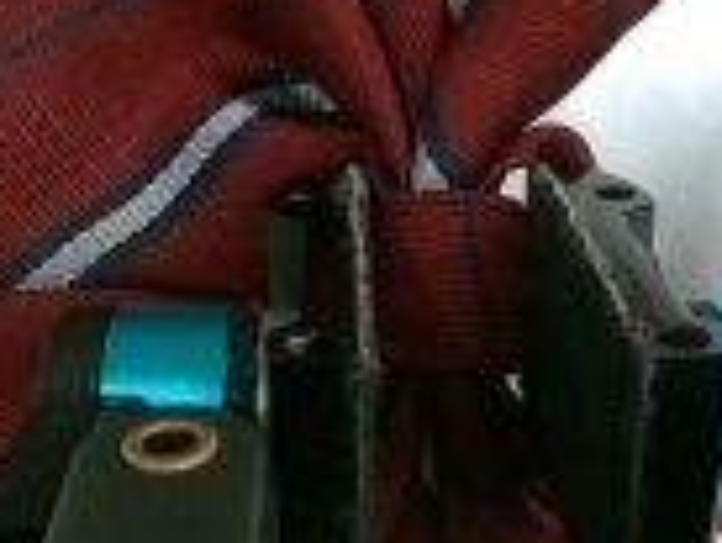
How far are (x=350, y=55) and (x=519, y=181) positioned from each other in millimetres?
21

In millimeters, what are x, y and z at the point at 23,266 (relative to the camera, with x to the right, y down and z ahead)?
(-28, 0, 95)

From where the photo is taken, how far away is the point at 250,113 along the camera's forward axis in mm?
96

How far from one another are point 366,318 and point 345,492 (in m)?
0.013

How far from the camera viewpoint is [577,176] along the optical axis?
4.14 inches

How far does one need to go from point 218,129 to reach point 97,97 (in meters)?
0.010

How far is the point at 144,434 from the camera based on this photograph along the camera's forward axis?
0.229ft

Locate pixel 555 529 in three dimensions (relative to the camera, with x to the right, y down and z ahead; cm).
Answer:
(1.6, 2.2, 9.8)

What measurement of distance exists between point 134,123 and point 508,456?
0.139 feet

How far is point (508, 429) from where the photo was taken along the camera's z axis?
0.100 metres

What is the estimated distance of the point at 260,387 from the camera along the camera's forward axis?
3.12 inches

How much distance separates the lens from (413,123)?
0.334ft

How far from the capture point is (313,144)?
96 mm

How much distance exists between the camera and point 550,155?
10.8 cm

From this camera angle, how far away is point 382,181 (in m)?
0.099

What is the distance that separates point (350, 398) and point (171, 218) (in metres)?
0.025

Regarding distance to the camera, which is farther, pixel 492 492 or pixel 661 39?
pixel 661 39

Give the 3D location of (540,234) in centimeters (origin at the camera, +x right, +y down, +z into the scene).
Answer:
(1.5, -0.3, 9.6)

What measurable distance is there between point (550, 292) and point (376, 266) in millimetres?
15
